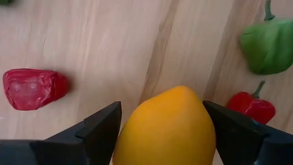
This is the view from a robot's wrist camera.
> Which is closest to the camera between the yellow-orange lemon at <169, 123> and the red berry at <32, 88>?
the yellow-orange lemon
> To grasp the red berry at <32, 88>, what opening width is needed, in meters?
roughly 0.027 m
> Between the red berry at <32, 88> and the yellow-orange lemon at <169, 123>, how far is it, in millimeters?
roughly 90 mm
